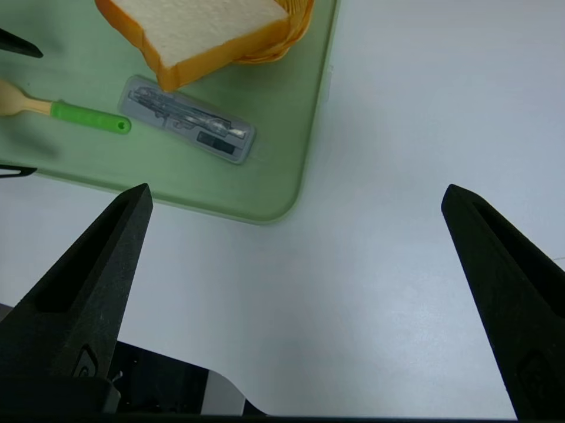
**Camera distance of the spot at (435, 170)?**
The camera is 30.7 cm from the spot at (435, 170).

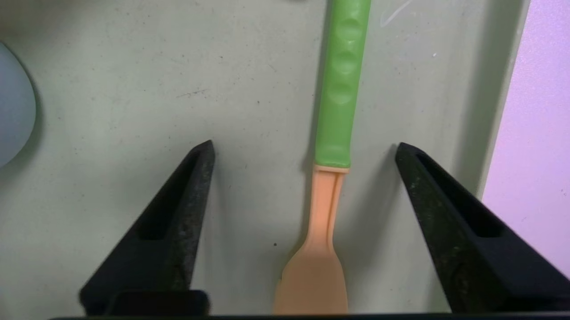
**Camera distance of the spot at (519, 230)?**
The camera is 13.6 cm from the spot at (519, 230).

